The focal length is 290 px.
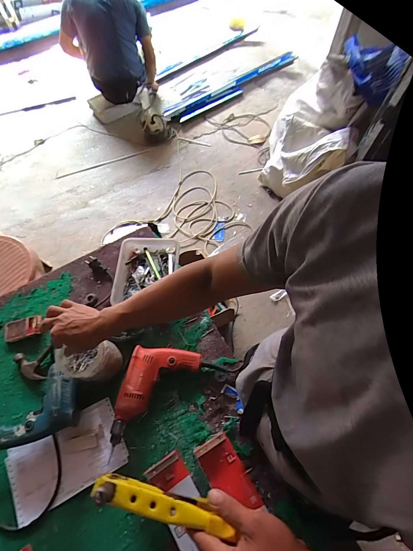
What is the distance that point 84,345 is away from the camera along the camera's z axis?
538 mm

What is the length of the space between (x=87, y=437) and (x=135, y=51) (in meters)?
2.16

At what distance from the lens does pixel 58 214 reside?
172.5 centimetres

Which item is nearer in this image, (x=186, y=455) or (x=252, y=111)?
(x=186, y=455)

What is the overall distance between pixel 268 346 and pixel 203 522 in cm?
28.7

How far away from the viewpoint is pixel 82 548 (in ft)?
1.88

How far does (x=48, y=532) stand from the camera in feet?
1.92

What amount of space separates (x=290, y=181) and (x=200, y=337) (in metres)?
1.13

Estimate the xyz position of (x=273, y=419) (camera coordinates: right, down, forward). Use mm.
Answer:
(99, 214, 426)

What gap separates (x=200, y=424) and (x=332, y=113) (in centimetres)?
155.4

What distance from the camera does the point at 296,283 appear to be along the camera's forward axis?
0.974 feet

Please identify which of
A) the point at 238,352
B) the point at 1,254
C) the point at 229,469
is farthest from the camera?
the point at 238,352

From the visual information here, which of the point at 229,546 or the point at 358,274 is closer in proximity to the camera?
the point at 358,274

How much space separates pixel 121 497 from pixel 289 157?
154.7 centimetres

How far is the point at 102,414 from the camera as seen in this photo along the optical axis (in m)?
0.67

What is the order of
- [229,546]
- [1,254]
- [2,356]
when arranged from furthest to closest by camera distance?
[1,254], [2,356], [229,546]

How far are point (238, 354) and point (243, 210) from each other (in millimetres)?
862

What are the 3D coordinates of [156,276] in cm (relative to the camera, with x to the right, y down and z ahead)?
(-13.5, 0.4, 77.6)

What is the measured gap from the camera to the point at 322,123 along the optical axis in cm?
154.1

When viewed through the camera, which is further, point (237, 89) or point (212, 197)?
point (237, 89)

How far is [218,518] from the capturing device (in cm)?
34.8

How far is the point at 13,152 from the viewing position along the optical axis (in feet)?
6.40

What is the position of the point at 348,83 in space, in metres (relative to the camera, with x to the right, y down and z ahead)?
(0.678, -0.912, 1.370)
